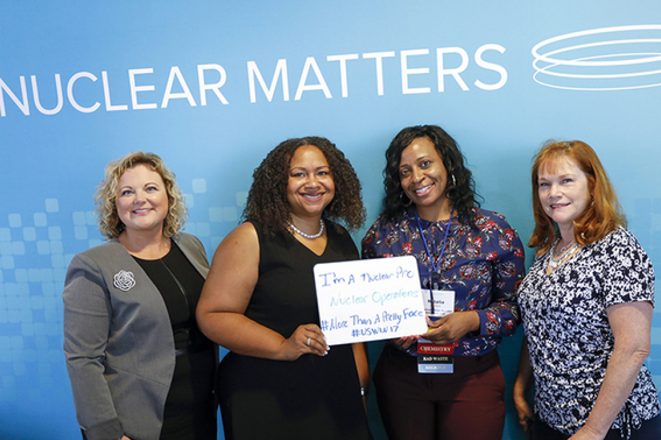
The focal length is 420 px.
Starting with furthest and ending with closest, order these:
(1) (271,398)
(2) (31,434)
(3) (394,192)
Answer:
(2) (31,434), (3) (394,192), (1) (271,398)

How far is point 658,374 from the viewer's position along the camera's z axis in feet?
7.19

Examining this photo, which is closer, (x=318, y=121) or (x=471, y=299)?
(x=471, y=299)

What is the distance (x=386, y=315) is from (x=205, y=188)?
1264 millimetres

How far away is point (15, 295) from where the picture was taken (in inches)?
97.2

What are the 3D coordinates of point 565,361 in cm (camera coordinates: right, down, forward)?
(91, 55, 162)

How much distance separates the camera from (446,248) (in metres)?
1.86

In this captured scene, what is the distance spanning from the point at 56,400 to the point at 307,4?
2670 mm

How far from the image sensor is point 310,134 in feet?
7.25

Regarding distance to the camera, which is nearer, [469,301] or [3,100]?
[469,301]

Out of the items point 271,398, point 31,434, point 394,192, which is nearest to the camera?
point 271,398

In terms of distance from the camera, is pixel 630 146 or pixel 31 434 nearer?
pixel 630 146

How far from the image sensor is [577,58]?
2.06m

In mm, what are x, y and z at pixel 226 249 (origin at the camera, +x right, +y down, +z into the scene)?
(-397, 112, 1618)

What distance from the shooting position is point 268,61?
219 cm

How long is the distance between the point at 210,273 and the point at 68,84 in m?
1.50

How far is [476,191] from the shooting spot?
7.21 feet

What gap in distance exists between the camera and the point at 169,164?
2.30 meters

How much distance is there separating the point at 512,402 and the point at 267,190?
1.78 meters

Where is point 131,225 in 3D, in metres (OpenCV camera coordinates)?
(-0.81, 0.02, 1.73)

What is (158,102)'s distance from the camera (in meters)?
2.26

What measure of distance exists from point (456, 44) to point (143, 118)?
1.68 meters

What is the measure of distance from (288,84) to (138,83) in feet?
2.67
